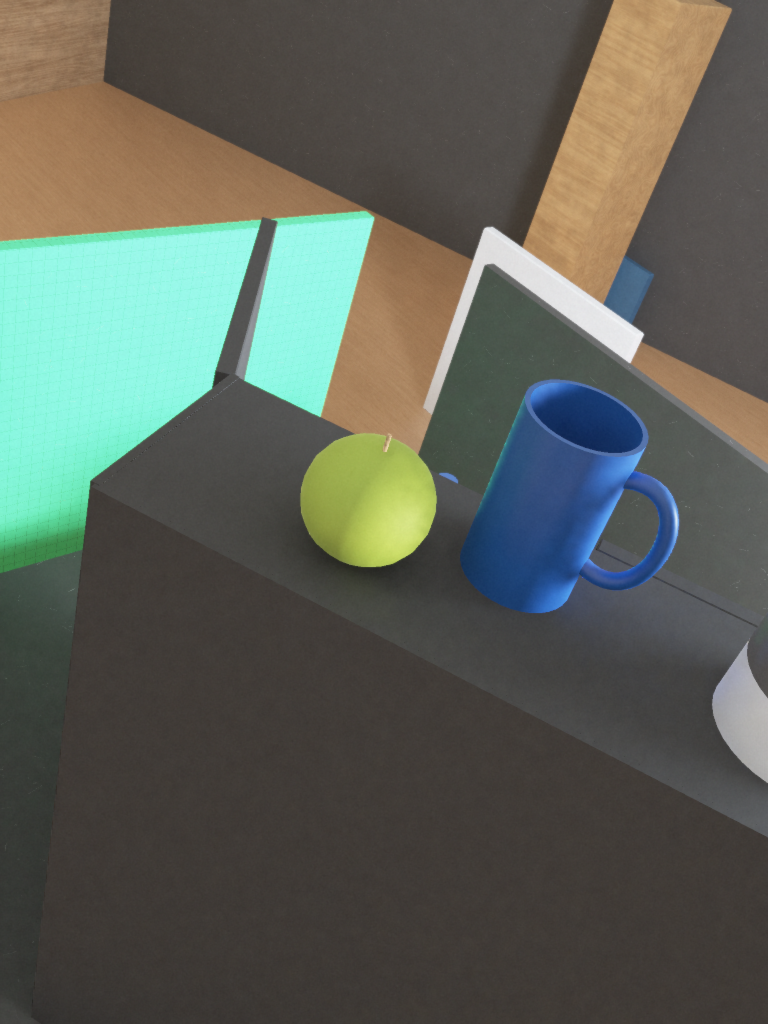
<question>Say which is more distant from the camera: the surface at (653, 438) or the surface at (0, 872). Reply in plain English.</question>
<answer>the surface at (653, 438)</answer>
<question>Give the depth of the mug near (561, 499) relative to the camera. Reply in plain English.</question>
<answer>About 52.6 centimetres from the camera.</answer>
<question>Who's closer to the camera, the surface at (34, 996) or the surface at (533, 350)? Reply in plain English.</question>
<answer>The surface at (34, 996), I think.</answer>
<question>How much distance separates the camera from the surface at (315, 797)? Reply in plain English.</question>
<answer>It's 61.6 centimetres away.</answer>
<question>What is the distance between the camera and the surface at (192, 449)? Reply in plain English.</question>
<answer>I'd estimate 60.9 centimetres.</answer>
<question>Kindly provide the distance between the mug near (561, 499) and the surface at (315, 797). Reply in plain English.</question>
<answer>Around 23.7 centimetres.</answer>
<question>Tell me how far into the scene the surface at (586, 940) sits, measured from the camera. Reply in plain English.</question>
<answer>That's 58.3 centimetres.</answer>
